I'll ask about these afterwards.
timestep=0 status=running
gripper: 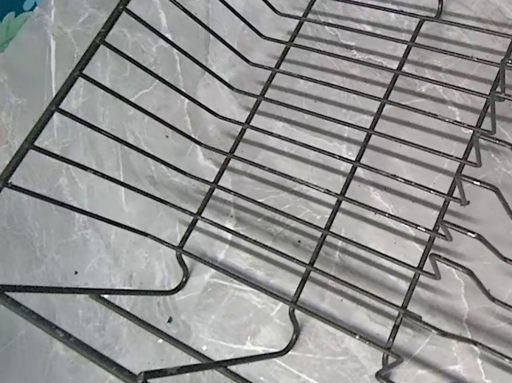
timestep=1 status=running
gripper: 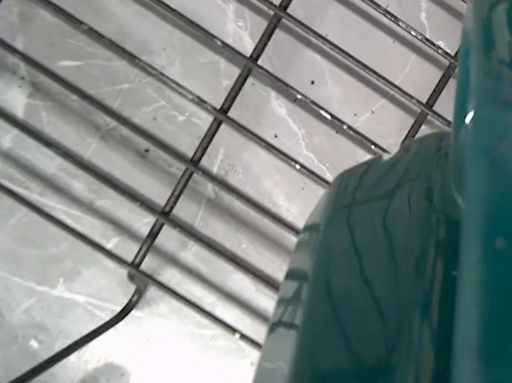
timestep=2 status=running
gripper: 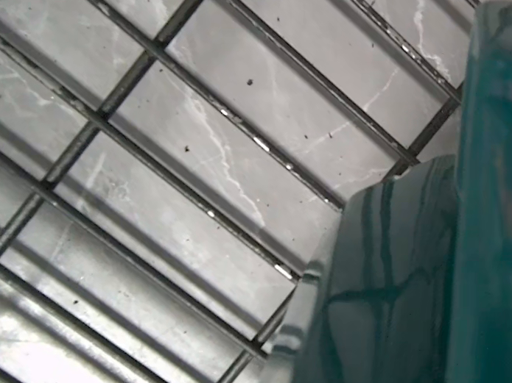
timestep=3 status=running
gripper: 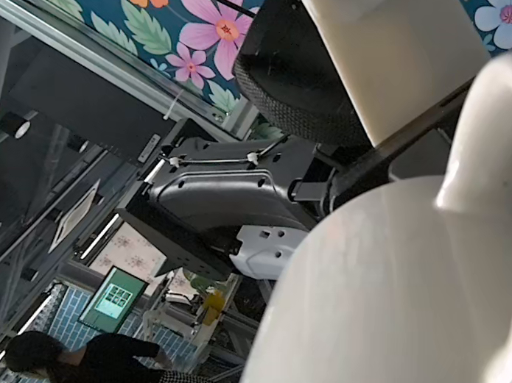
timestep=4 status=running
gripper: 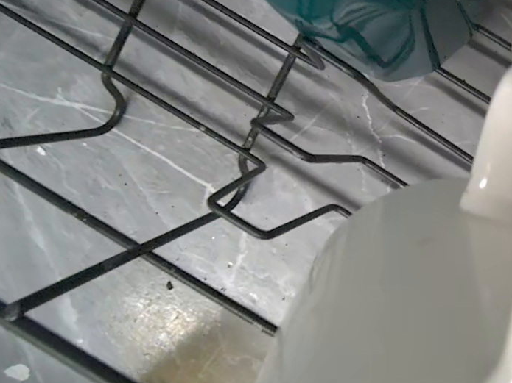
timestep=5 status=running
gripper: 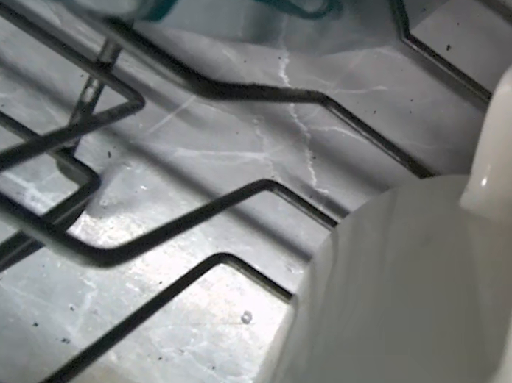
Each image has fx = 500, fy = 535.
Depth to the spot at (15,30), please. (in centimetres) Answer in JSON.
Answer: {"value_cm": 19.0}
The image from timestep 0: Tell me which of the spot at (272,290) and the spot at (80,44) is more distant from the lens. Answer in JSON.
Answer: {"value": "spot at (80,44)"}
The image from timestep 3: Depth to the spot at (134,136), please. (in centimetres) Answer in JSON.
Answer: {"value_cm": 97.7}
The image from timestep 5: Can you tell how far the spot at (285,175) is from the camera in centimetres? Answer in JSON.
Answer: {"value_cm": 17.0}
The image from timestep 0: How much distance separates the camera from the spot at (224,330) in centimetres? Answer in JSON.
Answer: {"value_cm": 41.1}
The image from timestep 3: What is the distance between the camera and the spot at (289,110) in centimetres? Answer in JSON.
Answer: {"value_cm": 24.3}
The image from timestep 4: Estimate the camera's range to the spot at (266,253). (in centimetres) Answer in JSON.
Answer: {"value_cm": 27.8}
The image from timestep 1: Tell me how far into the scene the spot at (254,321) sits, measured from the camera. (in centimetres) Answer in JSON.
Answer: {"value_cm": 27.1}
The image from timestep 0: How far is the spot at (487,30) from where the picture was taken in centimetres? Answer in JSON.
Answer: {"value_cm": 33.4}
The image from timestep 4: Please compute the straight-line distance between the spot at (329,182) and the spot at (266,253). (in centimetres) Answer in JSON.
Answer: {"value_cm": 4.8}
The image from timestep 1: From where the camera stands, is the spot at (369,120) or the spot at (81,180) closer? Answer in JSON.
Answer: {"value": "spot at (369,120)"}
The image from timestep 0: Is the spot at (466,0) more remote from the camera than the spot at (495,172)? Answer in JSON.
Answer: {"value": true}
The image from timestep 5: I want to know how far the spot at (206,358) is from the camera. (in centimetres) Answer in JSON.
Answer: {"value_cm": 19.6}
